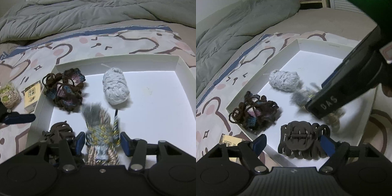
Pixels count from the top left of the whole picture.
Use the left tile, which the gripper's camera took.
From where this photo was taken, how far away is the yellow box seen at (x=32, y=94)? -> The depth is 25.4 cm.
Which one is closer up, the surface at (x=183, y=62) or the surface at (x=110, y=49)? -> The surface at (x=183, y=62) is nearer the lens.
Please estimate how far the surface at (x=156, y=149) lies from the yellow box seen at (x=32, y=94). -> 27.8 cm or so.
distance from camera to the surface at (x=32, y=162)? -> I'd say 5.2 cm.
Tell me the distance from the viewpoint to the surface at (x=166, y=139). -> About 16.5 cm.
